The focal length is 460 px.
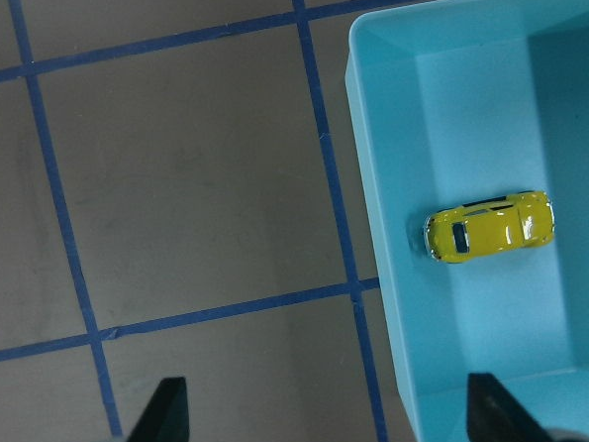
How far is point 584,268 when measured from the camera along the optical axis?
41.0cm

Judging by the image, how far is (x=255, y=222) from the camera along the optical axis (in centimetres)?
40.4

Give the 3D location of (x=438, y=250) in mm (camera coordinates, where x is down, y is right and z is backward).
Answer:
(24, 120, -386)

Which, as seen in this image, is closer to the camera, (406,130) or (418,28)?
(418,28)

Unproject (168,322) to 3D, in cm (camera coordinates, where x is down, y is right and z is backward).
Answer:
(9.1, -11.3, -41.2)

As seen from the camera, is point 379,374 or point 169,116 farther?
point 379,374

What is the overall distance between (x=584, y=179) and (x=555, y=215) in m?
0.039

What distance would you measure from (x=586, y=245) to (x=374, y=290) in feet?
0.626

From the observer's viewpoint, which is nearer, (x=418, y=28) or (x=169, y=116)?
(x=418, y=28)

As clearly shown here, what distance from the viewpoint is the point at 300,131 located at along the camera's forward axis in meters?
0.396

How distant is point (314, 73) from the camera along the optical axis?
39.1 centimetres

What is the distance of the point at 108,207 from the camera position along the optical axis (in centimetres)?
40.0

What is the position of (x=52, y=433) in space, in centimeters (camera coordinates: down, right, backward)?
(19.6, -22.3, -42.2)

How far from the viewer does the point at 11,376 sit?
0.415m

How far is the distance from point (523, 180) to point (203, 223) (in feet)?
0.922

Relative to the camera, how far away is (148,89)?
0.390 metres

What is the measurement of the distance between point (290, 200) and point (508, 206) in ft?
0.587

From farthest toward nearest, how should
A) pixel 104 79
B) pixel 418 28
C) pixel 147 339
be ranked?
pixel 147 339, pixel 104 79, pixel 418 28

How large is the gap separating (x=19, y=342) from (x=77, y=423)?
0.092 meters

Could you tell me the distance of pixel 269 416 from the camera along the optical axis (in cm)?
42.3

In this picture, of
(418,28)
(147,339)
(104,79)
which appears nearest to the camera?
(418,28)

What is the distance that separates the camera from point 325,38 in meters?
0.388

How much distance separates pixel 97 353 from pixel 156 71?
25.5 centimetres
